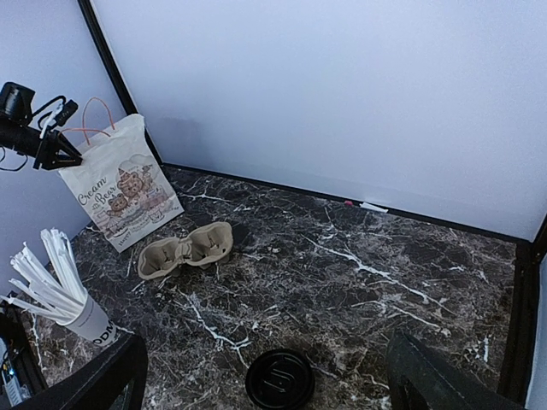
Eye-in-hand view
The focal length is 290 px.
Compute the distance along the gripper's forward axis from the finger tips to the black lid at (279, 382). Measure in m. 0.144
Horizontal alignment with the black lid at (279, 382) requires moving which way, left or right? right
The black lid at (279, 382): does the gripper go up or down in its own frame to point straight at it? down
